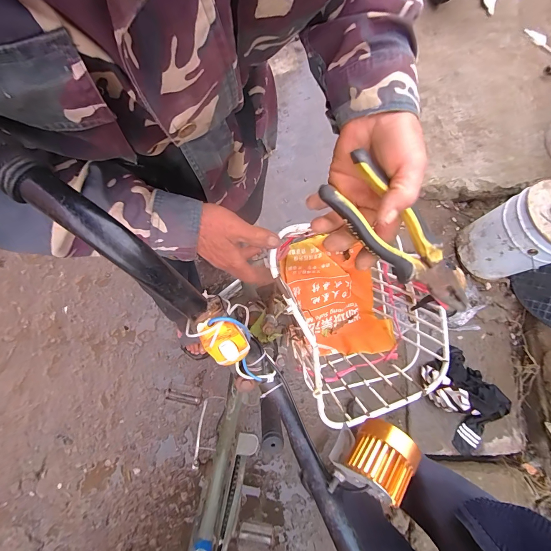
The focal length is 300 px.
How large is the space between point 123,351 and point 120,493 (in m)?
0.48

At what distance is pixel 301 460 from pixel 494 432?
1315mm

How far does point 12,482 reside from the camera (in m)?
1.04

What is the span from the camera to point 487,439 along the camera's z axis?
1.19 metres

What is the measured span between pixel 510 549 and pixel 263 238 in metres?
0.58

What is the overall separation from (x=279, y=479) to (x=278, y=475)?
0.01 m

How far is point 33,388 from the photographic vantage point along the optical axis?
3.687 ft

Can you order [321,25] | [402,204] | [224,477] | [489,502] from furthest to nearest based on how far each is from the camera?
[224,477] → [489,502] → [321,25] → [402,204]

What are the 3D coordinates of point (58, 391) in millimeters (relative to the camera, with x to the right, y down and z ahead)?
(-802, 427, 1124)

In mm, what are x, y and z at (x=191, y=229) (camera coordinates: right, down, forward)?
(-100, -54, 363)

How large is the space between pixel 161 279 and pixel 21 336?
1335 millimetres

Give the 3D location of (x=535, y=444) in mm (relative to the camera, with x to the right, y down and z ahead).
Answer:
(1032, 673, 1210)

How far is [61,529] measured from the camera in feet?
3.31

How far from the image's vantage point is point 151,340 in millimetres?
1195

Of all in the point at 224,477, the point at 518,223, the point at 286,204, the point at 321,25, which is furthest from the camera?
the point at 286,204

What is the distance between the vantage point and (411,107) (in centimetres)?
27.5

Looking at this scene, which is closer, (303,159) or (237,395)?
(237,395)

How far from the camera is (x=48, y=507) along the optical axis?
3.385ft

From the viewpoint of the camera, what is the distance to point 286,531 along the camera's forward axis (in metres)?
1.03

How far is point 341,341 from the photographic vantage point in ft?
2.24

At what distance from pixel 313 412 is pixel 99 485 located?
786 millimetres

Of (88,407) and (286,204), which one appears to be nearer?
(88,407)

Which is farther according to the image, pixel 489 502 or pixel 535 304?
pixel 535 304
